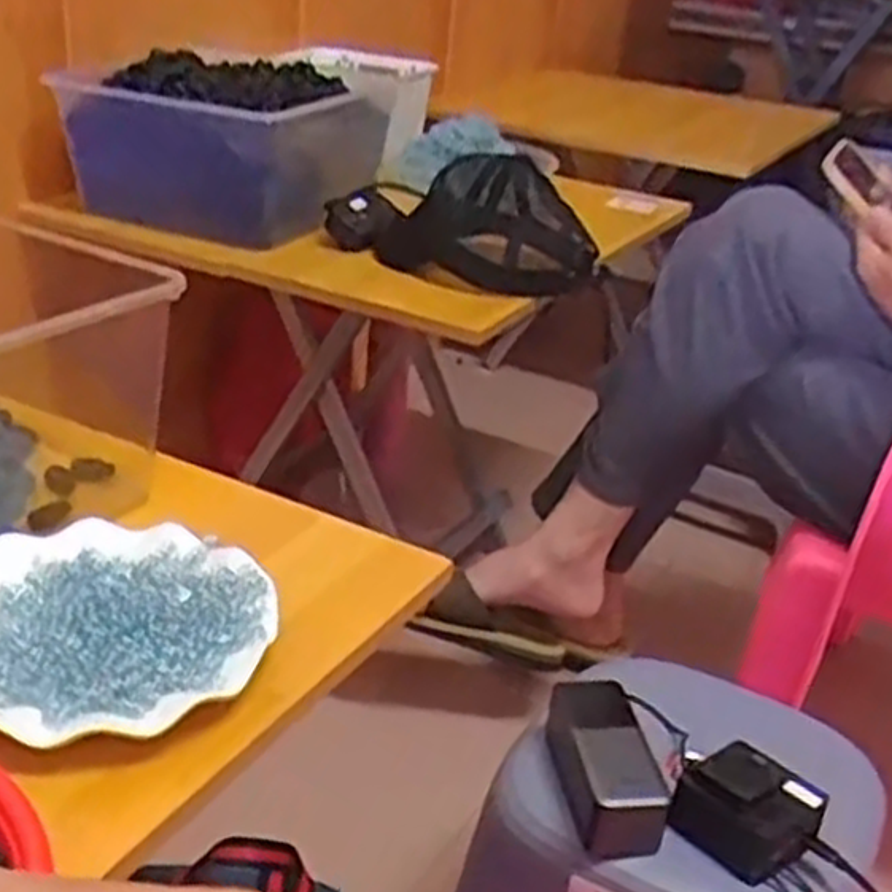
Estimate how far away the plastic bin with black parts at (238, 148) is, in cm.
126.7
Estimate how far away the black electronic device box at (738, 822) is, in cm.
76.8
